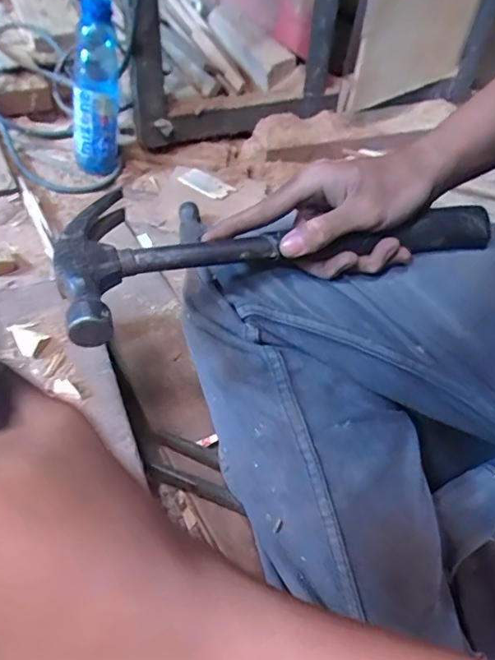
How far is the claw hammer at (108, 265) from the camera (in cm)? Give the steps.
Edges: (65, 318), (488, 212)
Physical size across the view ≈ 31.2 cm
Size in the image = √((488 - 65)² + (318 - 212)²) = 436 px
Focal length ≈ 490 px
Distance = focal length × physical size / size in the image = 490 × 31.2 / 436 = 35.1 cm
